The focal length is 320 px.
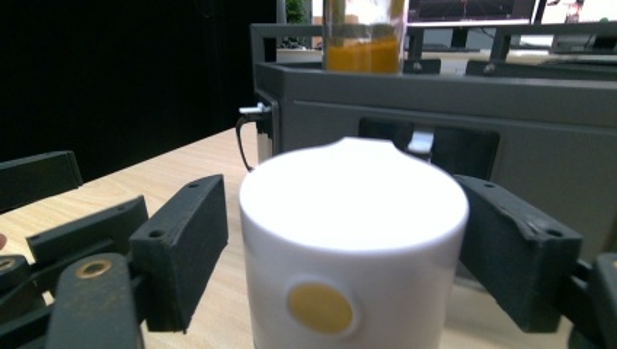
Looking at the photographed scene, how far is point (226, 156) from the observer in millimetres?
478

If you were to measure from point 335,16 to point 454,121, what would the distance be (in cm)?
9.9

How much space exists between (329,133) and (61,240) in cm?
14.0

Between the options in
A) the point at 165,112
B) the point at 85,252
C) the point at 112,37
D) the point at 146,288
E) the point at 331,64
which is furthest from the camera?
the point at 165,112

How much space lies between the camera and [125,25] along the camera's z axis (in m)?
1.251

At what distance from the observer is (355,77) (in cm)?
18.3

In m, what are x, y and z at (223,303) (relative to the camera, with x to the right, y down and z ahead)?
(-0.055, 0.084, 0.208)

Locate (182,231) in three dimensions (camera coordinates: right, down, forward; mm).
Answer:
(-28, 12, 70)

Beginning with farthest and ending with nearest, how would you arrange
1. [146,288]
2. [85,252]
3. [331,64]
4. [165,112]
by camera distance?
[165,112]
[331,64]
[85,252]
[146,288]

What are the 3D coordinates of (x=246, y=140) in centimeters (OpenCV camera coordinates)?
(-10.7, -6.2, 55.7)

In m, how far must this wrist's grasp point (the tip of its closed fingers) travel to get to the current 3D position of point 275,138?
0.113

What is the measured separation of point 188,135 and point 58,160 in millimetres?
1531

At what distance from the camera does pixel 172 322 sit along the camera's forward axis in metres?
0.070

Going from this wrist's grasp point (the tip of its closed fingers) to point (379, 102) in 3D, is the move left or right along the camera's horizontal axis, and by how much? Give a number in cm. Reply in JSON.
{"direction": "right", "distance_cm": 3.2}

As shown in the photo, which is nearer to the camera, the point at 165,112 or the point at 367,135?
the point at 367,135

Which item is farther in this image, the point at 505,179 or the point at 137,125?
the point at 137,125

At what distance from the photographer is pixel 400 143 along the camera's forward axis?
0.178m

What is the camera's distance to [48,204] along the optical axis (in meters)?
0.339

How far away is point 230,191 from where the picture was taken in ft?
1.189

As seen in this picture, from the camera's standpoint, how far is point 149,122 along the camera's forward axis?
1420 mm

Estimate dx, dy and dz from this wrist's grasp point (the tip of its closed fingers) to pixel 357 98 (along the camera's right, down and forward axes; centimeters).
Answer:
(2.0, -5.4, 7.2)

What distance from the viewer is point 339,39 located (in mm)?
201

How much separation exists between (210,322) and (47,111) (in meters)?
1.210

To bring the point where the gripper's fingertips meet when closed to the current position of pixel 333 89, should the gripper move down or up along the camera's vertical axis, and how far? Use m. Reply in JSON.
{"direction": "up", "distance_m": 0.060}

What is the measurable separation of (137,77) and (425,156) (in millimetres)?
1459

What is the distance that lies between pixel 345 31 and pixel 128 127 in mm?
1383

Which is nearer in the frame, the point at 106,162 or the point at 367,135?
the point at 367,135
